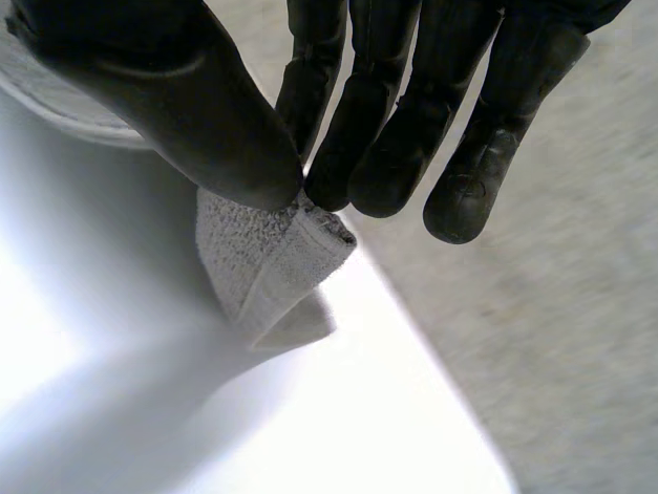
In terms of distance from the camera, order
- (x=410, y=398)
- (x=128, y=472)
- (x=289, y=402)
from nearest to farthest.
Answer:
(x=128, y=472) < (x=289, y=402) < (x=410, y=398)

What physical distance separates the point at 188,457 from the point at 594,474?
0.548 metres

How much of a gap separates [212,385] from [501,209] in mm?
438

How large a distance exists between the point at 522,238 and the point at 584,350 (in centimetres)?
16.4

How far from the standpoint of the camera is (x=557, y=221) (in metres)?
0.533

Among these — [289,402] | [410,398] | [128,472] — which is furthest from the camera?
[410,398]

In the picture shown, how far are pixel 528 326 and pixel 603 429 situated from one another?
156 millimetres

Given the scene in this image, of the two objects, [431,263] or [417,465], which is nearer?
[417,465]

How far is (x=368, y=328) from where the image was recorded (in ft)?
1.766

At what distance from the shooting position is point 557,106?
20.32 inches

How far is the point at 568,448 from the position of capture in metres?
0.559

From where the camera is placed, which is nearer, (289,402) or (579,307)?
(289,402)

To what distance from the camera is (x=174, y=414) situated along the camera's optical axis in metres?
0.282

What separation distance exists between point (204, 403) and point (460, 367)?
1.427 ft

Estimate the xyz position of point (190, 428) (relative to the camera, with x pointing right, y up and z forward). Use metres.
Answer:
(-0.096, -0.126, 0.285)

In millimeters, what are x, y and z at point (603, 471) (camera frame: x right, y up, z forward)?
(360, -294, 541)

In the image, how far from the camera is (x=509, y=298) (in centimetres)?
57.4

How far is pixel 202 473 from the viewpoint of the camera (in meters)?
0.273

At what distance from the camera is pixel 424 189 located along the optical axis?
0.611 metres

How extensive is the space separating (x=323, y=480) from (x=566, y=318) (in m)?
0.386

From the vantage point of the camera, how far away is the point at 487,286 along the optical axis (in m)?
0.587

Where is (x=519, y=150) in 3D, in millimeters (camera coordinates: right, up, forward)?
(252, 127, 544)

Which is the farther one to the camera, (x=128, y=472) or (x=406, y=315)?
(x=406, y=315)
